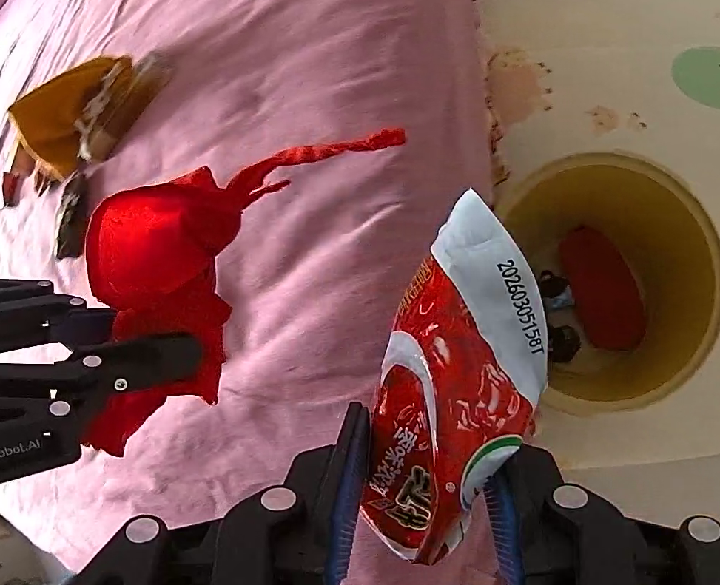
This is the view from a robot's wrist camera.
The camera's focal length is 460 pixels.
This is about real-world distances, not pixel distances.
Query: Between pixel (470, 350) and pixel (626, 270), how far is it?
Result: about 633 mm
Query: Between pixel (433, 413) and pixel (170, 366), how far is it?
Result: about 113 mm
Query: Between pixel (582, 92) and pixel (327, 578), how far is it?
Result: about 857 mm
Query: i need the depth for pixel (327, 578)
Result: about 66 mm
Query: Looking from the camera, how much further away is pixel (582, 92) than pixel (470, 350)?
Result: about 605 mm
Query: What's the z-distance of pixel (170, 366) from the camera?
Result: about 162 mm
Query: What's the distance from my viewpoint to pixel (433, 413)?
Result: about 92 mm
